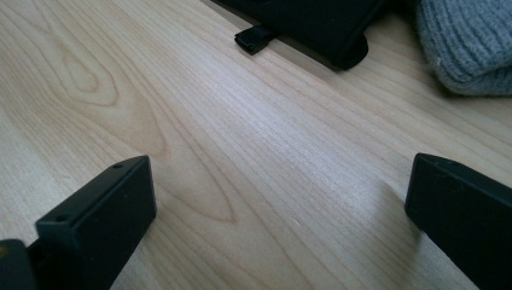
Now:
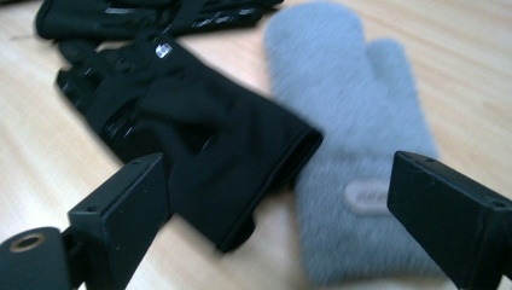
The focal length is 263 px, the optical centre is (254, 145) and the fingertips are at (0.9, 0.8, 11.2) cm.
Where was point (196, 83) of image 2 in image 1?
out of view
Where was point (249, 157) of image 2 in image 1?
out of view
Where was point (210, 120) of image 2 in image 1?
out of view
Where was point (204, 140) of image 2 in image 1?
out of view
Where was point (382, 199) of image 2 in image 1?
out of view
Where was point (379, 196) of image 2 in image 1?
out of view
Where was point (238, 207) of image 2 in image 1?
[351, 21]
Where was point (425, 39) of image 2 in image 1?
out of view
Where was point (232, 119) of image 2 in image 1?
out of view
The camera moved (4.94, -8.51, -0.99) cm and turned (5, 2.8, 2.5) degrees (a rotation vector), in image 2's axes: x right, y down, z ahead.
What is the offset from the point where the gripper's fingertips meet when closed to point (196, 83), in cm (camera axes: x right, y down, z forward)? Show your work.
Same point in image 1: out of view, so can't triangulate
Depth by eye ≈ 18.4 cm
Right of the camera = (x − centre x) × depth ÷ focal length = (196 − 254) × 18.4 ÷ 263 = -4.1 cm
Down from the camera = (y − centre y) × depth ÷ focal length = (83 − 145) × 18.4 ÷ 263 = -4.3 cm
From the fingertips = (right, down, depth) − fingertips = (-4.1, -4.3, 18.4) − (0.9, 0.8, 11.2) = (-5.0, -5.1, 7.2) cm
Would the fingertips close on that exact spot? no
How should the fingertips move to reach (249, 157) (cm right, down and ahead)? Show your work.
Same point in image 1: out of view, so can't triangulate
Depth by eye ≈ 15.1 cm
Right of the camera = (x − centre x) × depth ÷ focal length = (249 − 254) × 15.1 ÷ 263 = -0.3 cm
Down from the camera = (y − centre y) × depth ÷ focal length = (157 − 145) × 15.1 ÷ 263 = 0.7 cm
From the fingertips = (right, down, depth) − fingertips = (-0.3, 0.7, 15.1) − (0.9, 0.8, 11.2) = (-1.2, -0.1, 3.9) cm
Would the fingertips close on that exact spot? no
